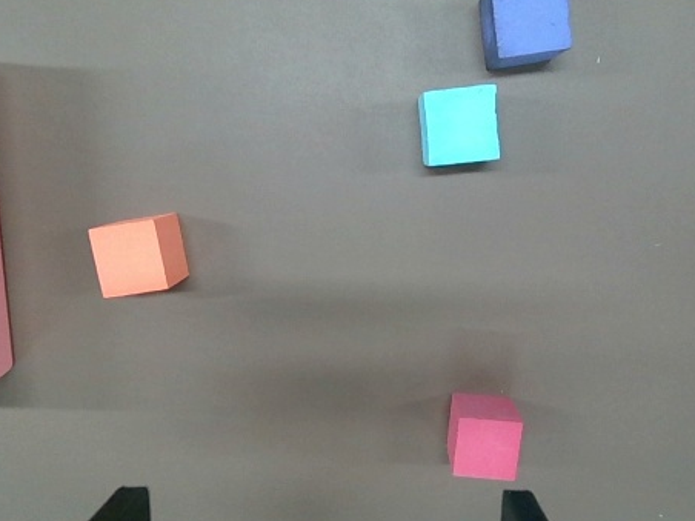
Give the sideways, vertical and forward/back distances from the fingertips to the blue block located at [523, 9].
133 millimeters right, then 245 millimeters up, then 322 millimeters forward
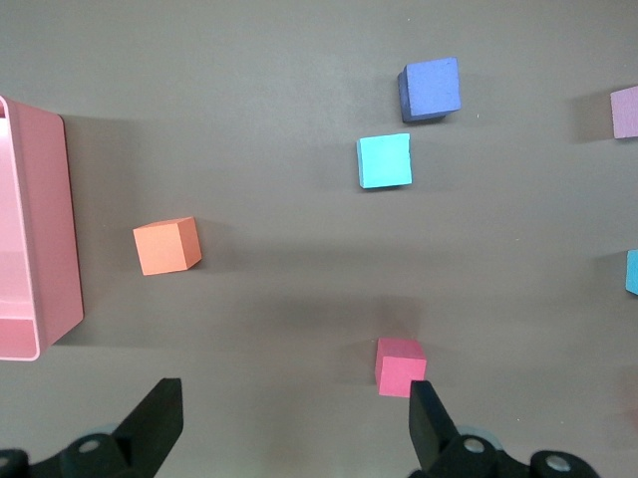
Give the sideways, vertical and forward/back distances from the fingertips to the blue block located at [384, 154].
84 millimeters right, then 141 millimeters up, then 311 millimeters forward
